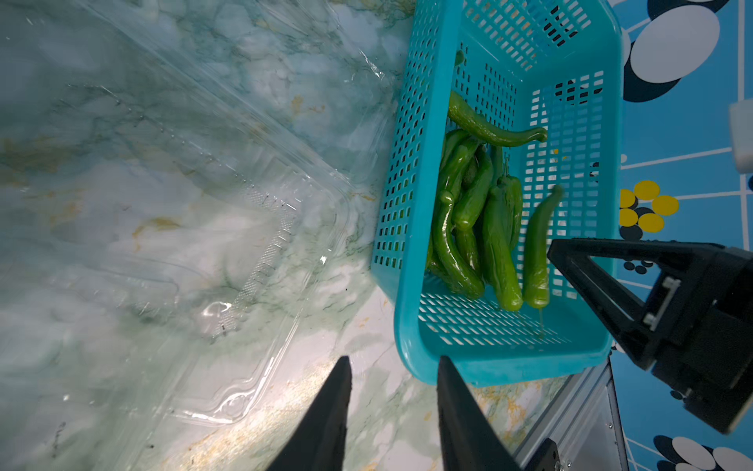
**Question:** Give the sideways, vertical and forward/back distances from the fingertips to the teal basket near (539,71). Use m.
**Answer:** Right 0.204 metres, up 0.096 metres, forward 0.340 metres.

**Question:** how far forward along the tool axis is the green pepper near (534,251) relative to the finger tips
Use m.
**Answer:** 0.128 metres.

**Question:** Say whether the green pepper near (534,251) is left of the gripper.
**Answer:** No.

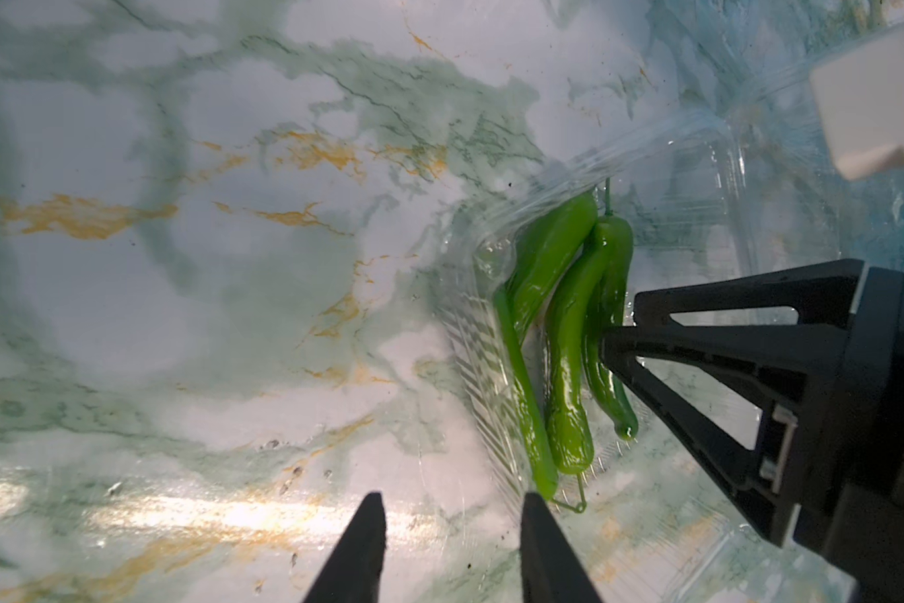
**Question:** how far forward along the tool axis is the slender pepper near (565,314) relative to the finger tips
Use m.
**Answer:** 0.093 metres.

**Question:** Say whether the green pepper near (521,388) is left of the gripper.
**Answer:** No.

